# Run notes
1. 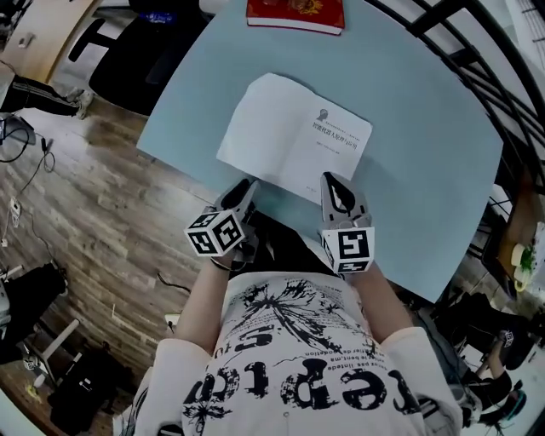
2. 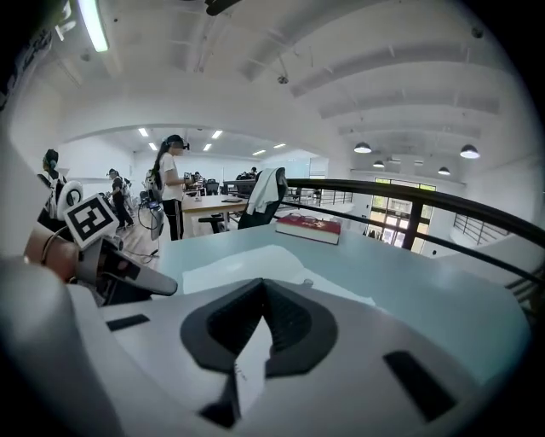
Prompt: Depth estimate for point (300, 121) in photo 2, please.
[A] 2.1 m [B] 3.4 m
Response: [B]

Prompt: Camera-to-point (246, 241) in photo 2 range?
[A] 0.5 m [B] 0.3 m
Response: [A]

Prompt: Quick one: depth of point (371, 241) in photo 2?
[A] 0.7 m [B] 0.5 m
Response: [B]

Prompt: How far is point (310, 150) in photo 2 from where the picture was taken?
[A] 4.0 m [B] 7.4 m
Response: [A]

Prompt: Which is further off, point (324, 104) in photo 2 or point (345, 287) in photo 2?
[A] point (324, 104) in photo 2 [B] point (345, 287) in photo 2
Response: [A]

